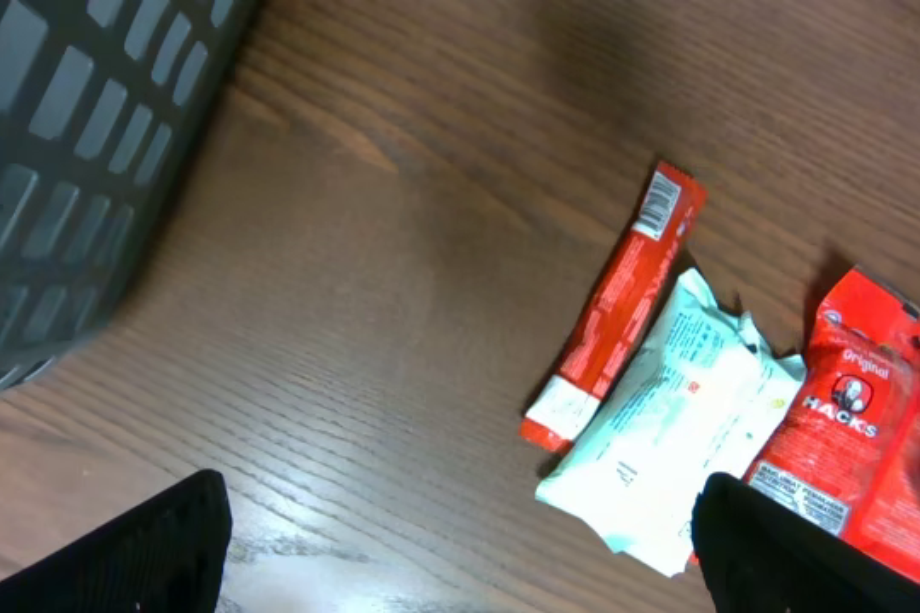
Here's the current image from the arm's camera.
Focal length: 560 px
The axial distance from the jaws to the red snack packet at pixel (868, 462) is 12.8 centimetres.
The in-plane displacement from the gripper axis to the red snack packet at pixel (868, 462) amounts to 19.3 centimetres to the right and 10.6 centimetres down.
